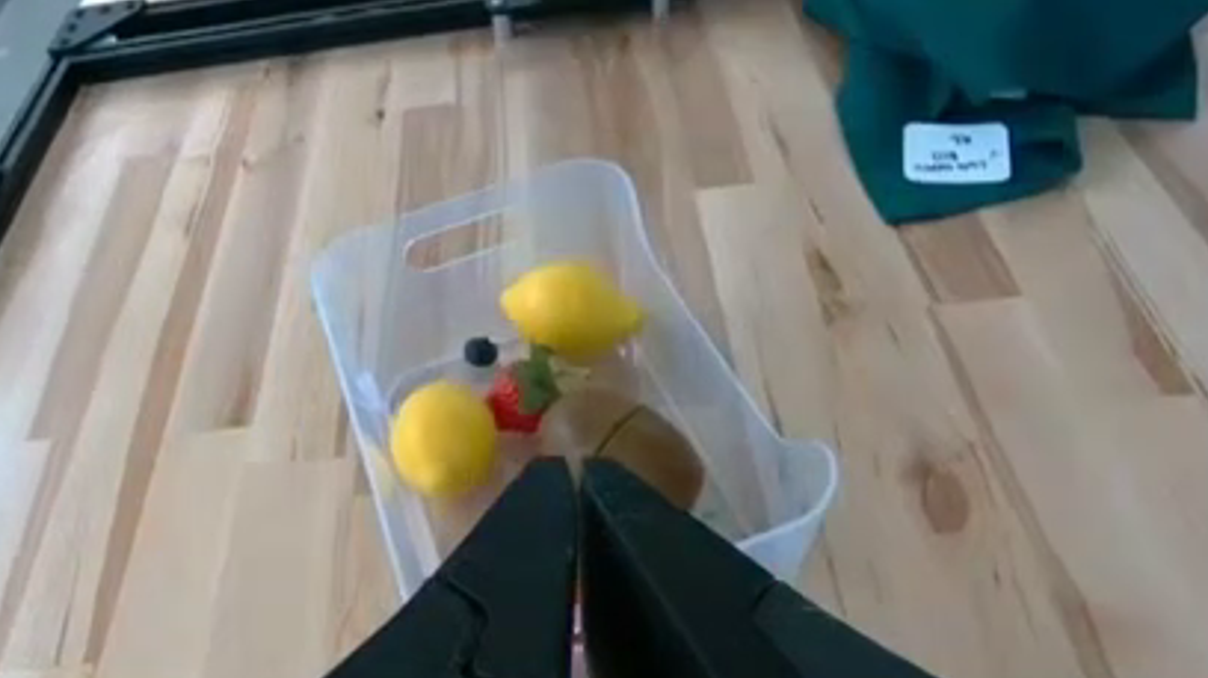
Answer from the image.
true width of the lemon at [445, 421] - 4.0 cm
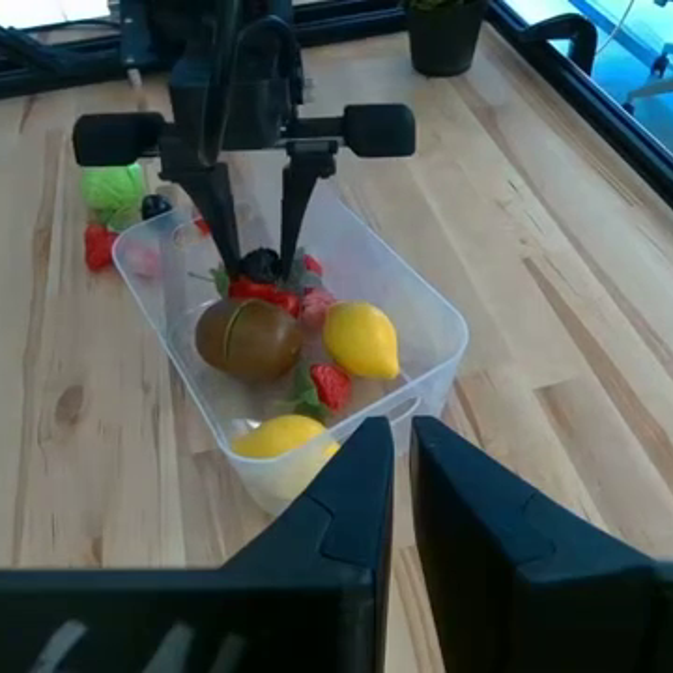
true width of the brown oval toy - 6.3 cm
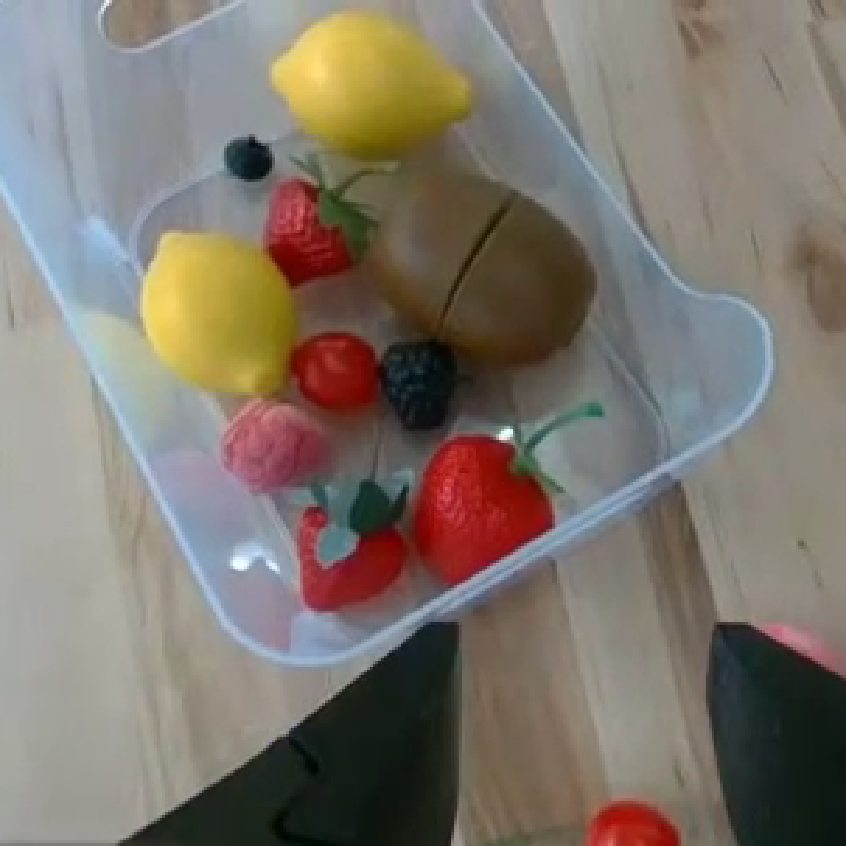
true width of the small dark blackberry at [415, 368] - 2.1 cm
